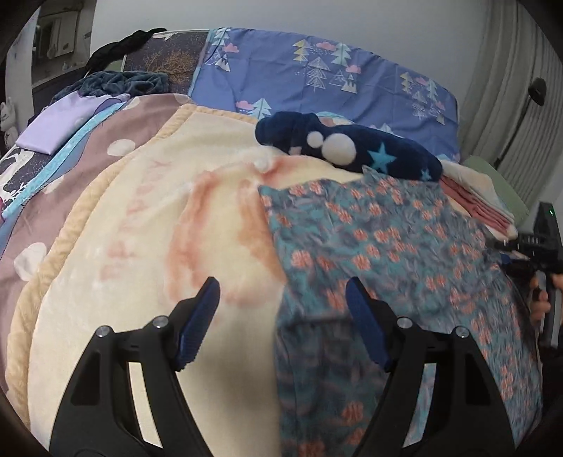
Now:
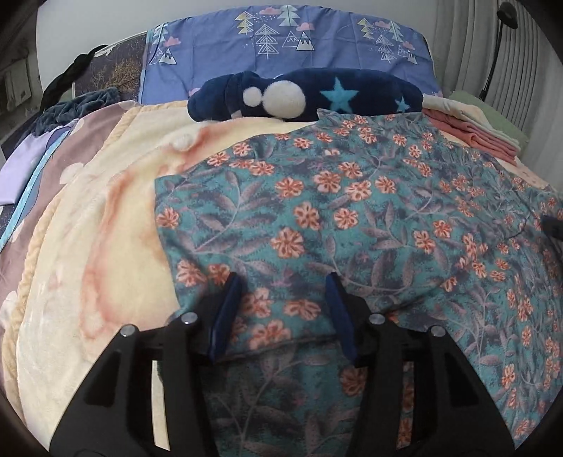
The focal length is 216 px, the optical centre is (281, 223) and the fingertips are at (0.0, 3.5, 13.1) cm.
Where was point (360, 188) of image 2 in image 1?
[399, 245]
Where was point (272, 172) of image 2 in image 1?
[350, 221]
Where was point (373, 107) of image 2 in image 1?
[403, 172]
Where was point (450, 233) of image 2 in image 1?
[444, 284]
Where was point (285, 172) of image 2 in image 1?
[358, 224]
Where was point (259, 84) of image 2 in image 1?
[322, 130]
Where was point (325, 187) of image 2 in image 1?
[380, 240]
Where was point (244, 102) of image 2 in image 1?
[307, 141]
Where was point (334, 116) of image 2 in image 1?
[374, 174]
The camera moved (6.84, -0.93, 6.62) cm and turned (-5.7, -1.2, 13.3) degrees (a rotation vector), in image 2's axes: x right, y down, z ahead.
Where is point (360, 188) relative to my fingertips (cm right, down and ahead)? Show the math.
Match in image 1: (399, 245)
Lens distortion: too large to triangulate
Estimated depth ≈ 15.8 cm
Right of the camera ≈ 6.1 cm
Down from the camera ≈ -2.7 cm
Offset = (right, down, depth) - fingertips = (6.1, -2.7, 15.8) - (0.0, 3.5, 13.1) = (6.1, -6.2, 2.7) cm
Is that point where the fingertips would close? no
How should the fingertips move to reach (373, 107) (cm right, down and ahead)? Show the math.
Match in image 1: (403, 172)
Lens distortion: too large to triangulate
Estimated depth ≈ 25.4 cm
Right of the camera ≈ 13.1 cm
Down from the camera ≈ -16.5 cm
Offset = (right, down, depth) - fingertips = (13.1, -16.5, 25.4) - (0.0, 3.5, 13.1) = (13.1, -20.0, 12.3) cm
Is that point where the fingertips would close? no
